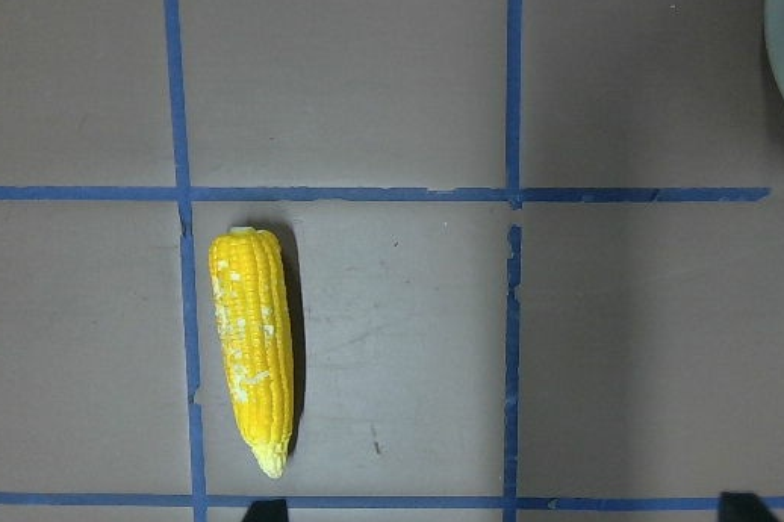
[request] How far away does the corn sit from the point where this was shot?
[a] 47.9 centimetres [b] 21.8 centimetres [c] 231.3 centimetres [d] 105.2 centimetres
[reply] [a] 47.9 centimetres
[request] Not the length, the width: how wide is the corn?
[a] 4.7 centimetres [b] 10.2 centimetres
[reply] [a] 4.7 centimetres
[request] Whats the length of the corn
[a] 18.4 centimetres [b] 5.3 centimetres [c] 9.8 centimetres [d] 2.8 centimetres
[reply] [a] 18.4 centimetres
